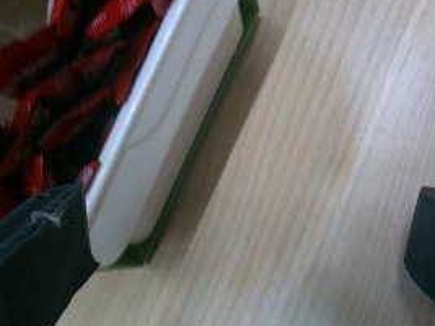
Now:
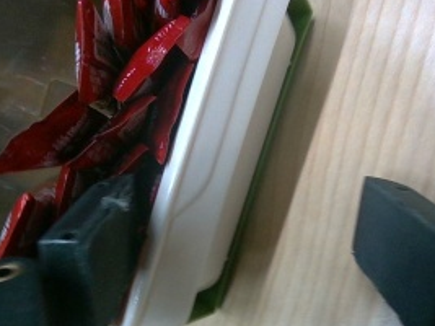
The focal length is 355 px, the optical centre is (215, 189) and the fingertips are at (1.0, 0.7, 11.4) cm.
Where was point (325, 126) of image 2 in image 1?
[259, 105]
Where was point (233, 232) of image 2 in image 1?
[169, 190]
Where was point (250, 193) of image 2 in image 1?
[189, 156]
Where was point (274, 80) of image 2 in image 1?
[221, 60]
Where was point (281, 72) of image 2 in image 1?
[227, 56]
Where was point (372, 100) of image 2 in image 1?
[299, 88]
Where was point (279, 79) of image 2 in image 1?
[225, 61]
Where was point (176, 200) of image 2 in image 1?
[129, 136]
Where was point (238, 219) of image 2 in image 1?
[176, 178]
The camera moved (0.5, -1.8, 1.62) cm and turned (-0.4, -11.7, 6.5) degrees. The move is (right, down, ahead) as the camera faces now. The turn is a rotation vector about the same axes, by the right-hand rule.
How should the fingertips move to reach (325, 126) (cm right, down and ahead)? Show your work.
Match in image 1: (259, 105)
Lens distortion: small
With the camera's turn undone = (259, 105) rotated by (0.4, 11.7, -6.5) degrees = (325, 90)
Parallax in y = 90 − 126 = -36 px
Pixels from centre = 90 − 189 = -99 px
Depth = (focal length × move down − pixels from centre × move ahead) / parallax = (355 × (-1.8) − (-99) × 1.62) / (-36) = (-639 − (-160.38)) / (-36) = -478.62 / (-36) = 13.3 cm
Right of the camera = (x − centre x) × depth / focal length = (325 − 215) × 13.3 / 355 = 4.1 cm
Down from the camera = (y − centre y) × depth / focal length = (126 − 189) × 13.3 / 355 = -2.4 cm
Offset = (right, down, depth) − fingertips = (4.1, -2.4, 13.3) − (1.0, 0.7, 11.4) = (3.1, -3.1, 1.9) cm
Between the fingers? no
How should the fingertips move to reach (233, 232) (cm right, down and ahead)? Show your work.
Match in image 1: (169, 190)
Lens distortion: small
With the camera's turn undone = (169, 190) rotated by (0.4, 11.7, -6.5) degrees = (242, 189)
Parallax in y = 189 − 232 = -43 px
Pixels from centre = 189 − 189 = 0 px
Depth = (focal length × move down − pixels from centre × move ahead) / parallax = (355 × (-1.8) − 0 × 1.62) / (-43) = (-639 − 0) / (-43) = -639 / (-43) = 14.9 cm
Right of the camera = (x − centre x) × depth / focal length = (233 − 215) × 14.9 / 355 = 0.8 cm
Down from the camera = (y − centre y) × depth / focal length = (232 − 189) × 14.9 / 355 = 1.8 cm
Offset = (right, down, depth) − fingertips = (0.8, 1.8, 14.9) − (1.0, 0.7, 11.4) = (-0.2, 1.1, 3.5) cm
Between the fingers? no
